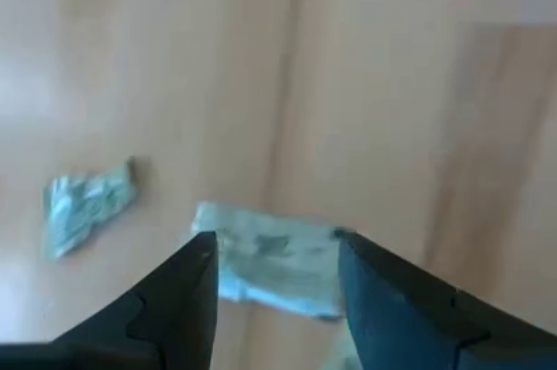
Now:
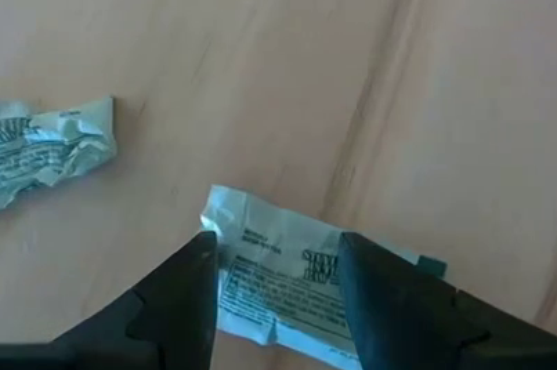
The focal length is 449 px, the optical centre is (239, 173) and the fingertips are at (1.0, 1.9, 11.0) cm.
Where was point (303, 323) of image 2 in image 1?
[261, 284]
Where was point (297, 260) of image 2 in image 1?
[253, 242]
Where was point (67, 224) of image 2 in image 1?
[119, 242]
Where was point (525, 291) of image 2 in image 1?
[411, 240]
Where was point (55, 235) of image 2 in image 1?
[115, 250]
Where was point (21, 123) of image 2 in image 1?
[82, 187]
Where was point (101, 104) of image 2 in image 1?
[121, 166]
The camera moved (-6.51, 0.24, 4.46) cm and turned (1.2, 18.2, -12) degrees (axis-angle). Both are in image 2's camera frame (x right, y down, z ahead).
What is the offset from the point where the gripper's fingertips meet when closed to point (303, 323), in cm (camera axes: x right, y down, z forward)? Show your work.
Match in image 1: (261, 284)
Lens distortion: small
With the camera's turn undone = (261, 284) rotated by (-1.2, -18.2, 12) degrees = (90, 286)
Shift in x = 90 - 303 = -213 px
Pixels from centre = 90 - 239 = -149 px
Depth = (focal length · move right - pixels from centre · move ahead) / shift = (449 · (-6.51) - (-149) · 4.46) / (-213) = (-2922.99 - (-664.54)) / (-213) = -2258.45 / (-213) = 10.6 cm
Right of the camera = (x - centre x) · depth / focal length = (303 - 239) · 10.6 / 449 = 1.5 cm
Down from the camera = (y - centre y) · depth / focal length = (323 - 173) · 10.6 / 449 = 3.5 cm
From the fingertips = (right, down, depth) - fingertips = (1.5, 3.5, 10.6) - (1.0, 1.9, 11.0) = (0.5, 1.6, -0.4) cm
Between the fingers? maybe
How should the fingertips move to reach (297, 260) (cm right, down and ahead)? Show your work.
Match in image 1: (253, 242)
Lens distortion: small
With the camera's turn undone = (253, 242) rotated by (-1.2, -18.2, 12) degrees = (91, 241)
Shift in x = 91 - 297 = -206 px
Pixels from centre = 91 - 239 = -148 px
Depth = (focal length · move right - pixels from centre · move ahead) / shift = (449 · (-6.51) - (-148) · 4.46) / (-206) = (-2922.99 - (-660.08)) / (-206) = -2262.91 / (-206) = 11.0 cm
Right of the camera = (x - centre x) · depth / focal length = (297 - 239) · 11.0 / 449 = 1.4 cm
Down from the camera = (y - centre y) · depth / focal length = (260 - 173) · 11.0 / 449 = 2.1 cm
From the fingertips = (right, down, depth) - fingertips = (1.4, 2.1, 11.0) - (1.0, 1.9, 11.0) = (0.4, 0.2, 0.0) cm
Between the fingers? yes
